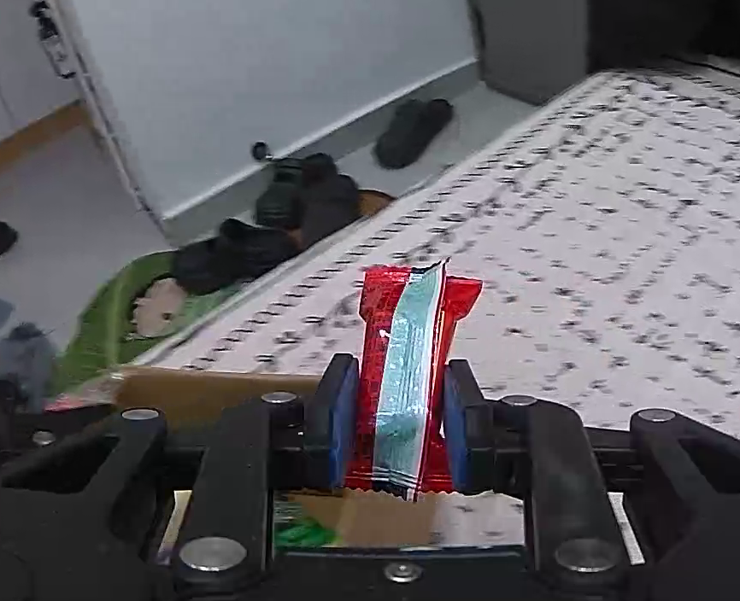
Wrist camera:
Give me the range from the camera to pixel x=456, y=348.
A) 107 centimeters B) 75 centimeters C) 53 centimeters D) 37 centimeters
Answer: D
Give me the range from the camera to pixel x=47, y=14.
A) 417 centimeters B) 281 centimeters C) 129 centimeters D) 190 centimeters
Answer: C
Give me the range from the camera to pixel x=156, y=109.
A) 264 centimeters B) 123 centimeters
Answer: B
